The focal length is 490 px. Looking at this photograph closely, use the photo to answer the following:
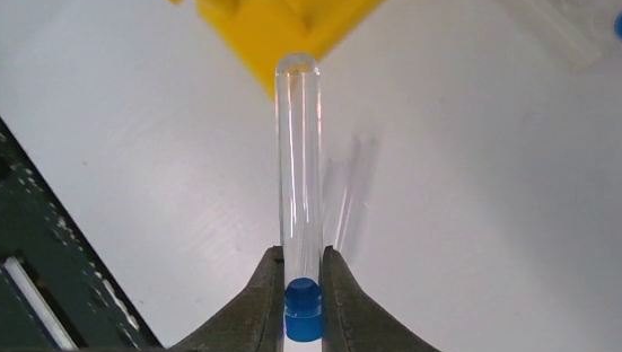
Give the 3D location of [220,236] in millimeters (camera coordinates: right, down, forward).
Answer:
(-56, 37, 298)

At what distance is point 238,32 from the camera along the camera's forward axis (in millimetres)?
282

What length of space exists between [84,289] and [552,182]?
294mm

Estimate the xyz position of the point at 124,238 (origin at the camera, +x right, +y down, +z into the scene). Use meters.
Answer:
(-0.121, 0.041, 0.313)

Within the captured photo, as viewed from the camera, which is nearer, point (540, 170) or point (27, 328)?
point (540, 170)

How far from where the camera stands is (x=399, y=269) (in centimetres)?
27.4

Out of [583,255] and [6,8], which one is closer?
[583,255]

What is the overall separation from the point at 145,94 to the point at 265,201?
0.105m

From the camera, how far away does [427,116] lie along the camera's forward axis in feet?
0.891

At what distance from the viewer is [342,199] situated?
0.281m

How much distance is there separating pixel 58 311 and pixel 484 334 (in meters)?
0.273

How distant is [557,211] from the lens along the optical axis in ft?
0.838

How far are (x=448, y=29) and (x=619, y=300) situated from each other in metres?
0.169

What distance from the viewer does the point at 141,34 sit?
312 millimetres

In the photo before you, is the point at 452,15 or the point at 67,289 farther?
the point at 67,289

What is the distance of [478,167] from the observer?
0.869 feet

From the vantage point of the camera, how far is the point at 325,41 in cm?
27.3
